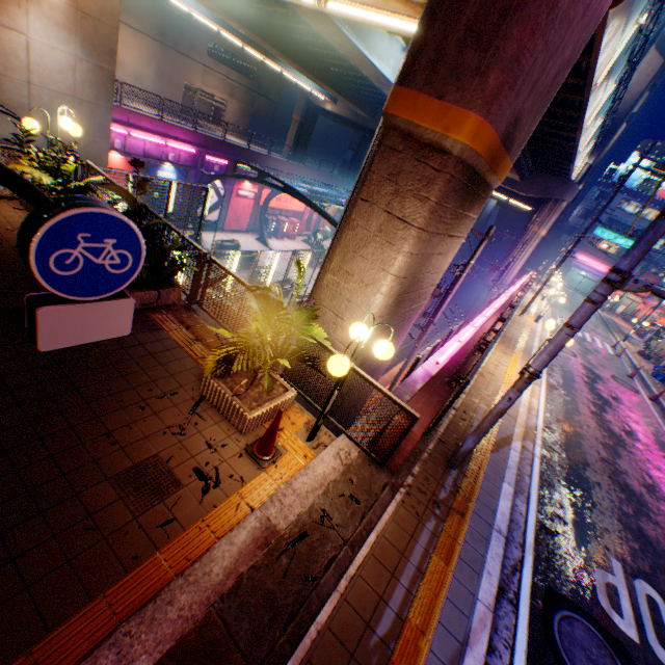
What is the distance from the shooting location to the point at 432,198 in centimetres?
480

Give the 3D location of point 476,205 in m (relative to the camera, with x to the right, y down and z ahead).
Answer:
(2.73, -2.42, 6.31)

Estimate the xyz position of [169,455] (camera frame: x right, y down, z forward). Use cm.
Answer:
(-205, 155, 418)

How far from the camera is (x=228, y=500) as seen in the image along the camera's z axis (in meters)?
3.99

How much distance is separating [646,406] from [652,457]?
6.43 metres

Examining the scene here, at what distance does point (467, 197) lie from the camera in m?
5.57

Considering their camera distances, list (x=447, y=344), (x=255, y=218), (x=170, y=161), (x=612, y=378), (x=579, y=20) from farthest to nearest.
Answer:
(x=255, y=218)
(x=170, y=161)
(x=612, y=378)
(x=447, y=344)
(x=579, y=20)

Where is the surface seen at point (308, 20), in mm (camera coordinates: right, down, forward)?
(-1008, -12890, 13727)

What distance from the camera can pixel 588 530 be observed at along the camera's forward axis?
6766 millimetres

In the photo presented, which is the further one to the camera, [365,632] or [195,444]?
[195,444]

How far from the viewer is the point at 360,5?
6.11 m

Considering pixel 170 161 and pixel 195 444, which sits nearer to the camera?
pixel 195 444

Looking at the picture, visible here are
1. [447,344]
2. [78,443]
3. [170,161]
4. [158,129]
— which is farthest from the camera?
[170,161]

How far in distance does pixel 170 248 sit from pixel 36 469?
414cm

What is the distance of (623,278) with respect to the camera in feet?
14.7

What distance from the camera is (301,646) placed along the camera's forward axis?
329 cm

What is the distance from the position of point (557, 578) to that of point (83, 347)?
8.41 m

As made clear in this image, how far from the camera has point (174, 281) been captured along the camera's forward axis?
22.2 feet

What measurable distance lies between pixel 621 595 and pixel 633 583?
614 millimetres

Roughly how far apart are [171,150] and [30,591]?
25.8 meters

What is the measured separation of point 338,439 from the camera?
548cm

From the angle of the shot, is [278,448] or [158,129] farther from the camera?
[158,129]

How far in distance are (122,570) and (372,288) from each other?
4.66 m
